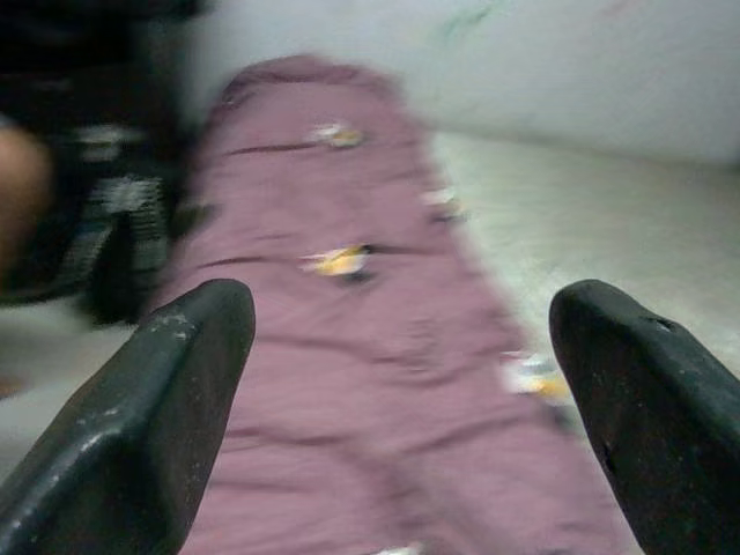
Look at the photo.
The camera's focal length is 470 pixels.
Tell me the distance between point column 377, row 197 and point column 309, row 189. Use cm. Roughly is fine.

13 centimetres.

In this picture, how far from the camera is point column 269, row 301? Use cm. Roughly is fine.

63 centimetres.

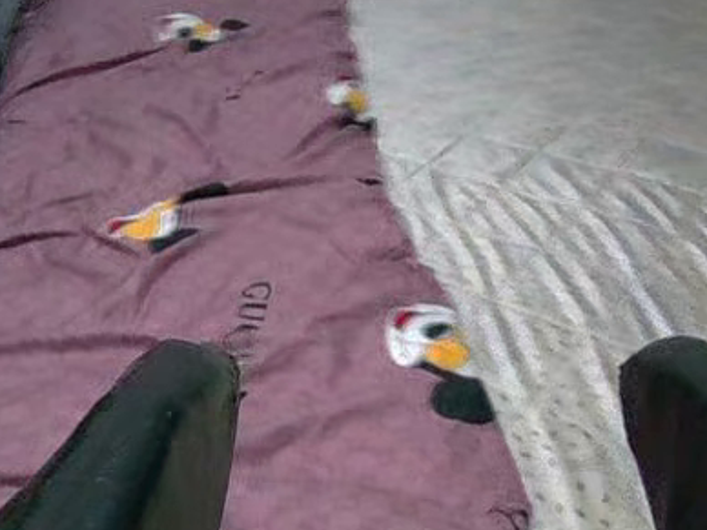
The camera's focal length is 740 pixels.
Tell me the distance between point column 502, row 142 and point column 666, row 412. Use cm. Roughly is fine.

85 centimetres.

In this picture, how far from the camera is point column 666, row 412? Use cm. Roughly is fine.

9 centimetres.

